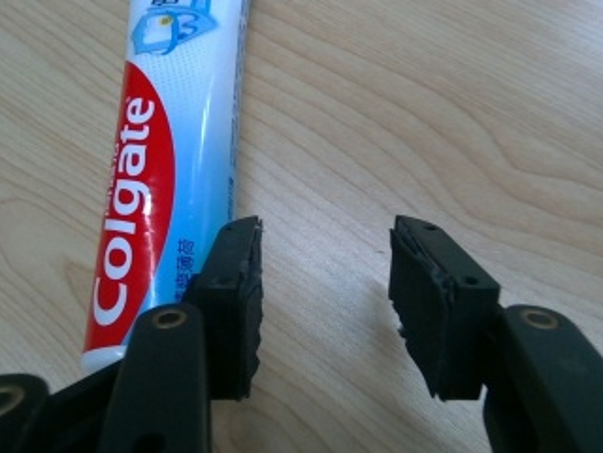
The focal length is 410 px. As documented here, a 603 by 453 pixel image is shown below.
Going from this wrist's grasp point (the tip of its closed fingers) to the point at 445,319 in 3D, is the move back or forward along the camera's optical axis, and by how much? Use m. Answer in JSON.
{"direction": "back", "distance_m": 0.039}

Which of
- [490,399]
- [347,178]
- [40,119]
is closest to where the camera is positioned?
[490,399]

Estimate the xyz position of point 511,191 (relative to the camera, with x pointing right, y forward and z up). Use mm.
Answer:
(72, 142, 12)

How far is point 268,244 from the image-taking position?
0.141 meters

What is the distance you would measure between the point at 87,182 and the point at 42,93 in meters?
0.054

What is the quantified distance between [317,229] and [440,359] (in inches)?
2.87

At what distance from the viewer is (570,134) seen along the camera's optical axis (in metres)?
0.148

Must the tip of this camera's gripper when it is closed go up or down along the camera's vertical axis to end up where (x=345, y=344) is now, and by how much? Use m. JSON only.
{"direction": "down", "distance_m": 0.030}

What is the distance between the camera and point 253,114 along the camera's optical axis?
0.162 meters

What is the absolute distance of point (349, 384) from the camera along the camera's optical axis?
123 mm

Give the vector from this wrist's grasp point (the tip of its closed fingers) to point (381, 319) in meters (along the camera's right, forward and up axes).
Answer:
(0.019, 0.016, -0.023)

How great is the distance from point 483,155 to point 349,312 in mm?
74

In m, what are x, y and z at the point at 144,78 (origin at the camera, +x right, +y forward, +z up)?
(-0.052, 0.133, 0.049)

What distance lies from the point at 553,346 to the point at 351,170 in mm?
98

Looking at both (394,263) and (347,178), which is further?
(347,178)

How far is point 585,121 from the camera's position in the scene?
15.0 cm

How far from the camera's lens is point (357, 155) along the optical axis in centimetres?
15.1

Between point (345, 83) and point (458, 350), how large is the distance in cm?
12.0

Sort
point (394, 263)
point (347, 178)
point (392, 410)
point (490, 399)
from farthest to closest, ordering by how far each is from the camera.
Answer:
point (347, 178) > point (392, 410) > point (394, 263) > point (490, 399)

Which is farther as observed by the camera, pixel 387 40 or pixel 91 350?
pixel 387 40

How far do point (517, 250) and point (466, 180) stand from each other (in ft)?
0.094

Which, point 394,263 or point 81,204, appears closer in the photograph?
point 394,263

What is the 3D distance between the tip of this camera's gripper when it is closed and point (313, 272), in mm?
25

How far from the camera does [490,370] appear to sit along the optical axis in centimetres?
7.2

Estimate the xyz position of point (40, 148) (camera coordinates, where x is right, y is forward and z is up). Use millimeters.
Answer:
(-106, 163, 32)

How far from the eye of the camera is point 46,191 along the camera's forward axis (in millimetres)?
155

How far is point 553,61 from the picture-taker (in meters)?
0.161
